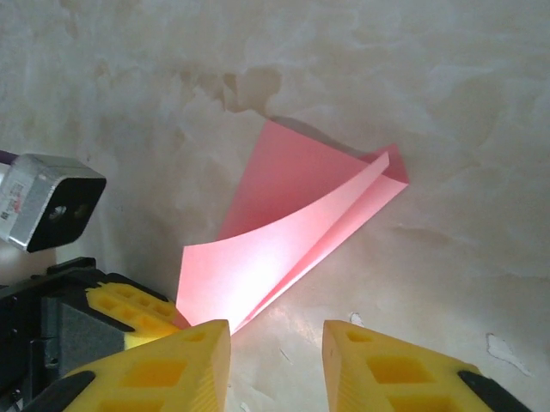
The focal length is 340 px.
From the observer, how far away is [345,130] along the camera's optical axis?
15.3cm

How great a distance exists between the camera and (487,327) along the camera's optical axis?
0.401 ft

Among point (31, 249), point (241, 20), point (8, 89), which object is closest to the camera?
point (31, 249)

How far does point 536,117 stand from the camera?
4.58 inches

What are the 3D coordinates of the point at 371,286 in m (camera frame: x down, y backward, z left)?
(0.033, -0.145, -0.041)

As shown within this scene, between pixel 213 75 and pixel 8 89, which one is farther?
pixel 8 89

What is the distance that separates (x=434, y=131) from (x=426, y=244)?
4.5cm

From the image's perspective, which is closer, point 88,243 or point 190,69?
point 190,69

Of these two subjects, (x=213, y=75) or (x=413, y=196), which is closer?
(x=413, y=196)

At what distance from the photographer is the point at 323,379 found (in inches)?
6.09

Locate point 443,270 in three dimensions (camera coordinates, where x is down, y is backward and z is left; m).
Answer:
(0.024, -0.130, -0.065)

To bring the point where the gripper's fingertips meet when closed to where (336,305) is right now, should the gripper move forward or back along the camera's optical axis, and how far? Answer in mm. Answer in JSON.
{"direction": "forward", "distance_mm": 60}

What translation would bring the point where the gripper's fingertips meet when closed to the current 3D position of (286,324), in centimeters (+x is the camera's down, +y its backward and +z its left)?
(2.1, -7.2, -0.5)

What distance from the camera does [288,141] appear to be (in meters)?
0.17

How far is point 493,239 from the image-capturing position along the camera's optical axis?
4.80 inches

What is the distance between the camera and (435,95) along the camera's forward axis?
134 mm

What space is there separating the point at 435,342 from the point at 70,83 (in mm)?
320

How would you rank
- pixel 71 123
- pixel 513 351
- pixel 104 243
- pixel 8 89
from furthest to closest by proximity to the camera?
pixel 8 89 → pixel 71 123 → pixel 104 243 → pixel 513 351

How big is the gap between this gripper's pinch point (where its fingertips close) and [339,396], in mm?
24

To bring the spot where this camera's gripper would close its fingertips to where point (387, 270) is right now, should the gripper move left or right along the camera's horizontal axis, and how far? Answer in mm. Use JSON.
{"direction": "right", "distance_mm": 46}

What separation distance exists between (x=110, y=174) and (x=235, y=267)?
145 millimetres

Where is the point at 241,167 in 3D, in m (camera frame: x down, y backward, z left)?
(-0.023, -0.183, 0.018)

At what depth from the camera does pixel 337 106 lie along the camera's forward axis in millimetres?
155

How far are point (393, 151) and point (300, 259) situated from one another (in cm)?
6.3

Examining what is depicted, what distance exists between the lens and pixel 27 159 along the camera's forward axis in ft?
0.50

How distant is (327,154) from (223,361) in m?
0.10

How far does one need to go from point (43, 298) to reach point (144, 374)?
0.12 metres
